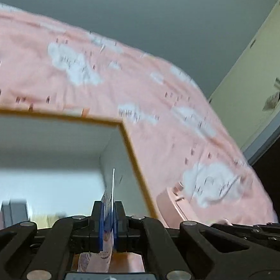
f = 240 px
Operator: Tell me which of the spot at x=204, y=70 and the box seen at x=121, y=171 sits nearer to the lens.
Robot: box seen at x=121, y=171
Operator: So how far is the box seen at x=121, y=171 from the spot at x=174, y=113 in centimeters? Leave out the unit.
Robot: 61
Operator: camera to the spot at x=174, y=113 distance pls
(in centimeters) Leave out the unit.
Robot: 98
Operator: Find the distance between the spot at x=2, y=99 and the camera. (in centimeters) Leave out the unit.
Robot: 42
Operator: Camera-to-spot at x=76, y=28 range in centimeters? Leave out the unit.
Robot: 113
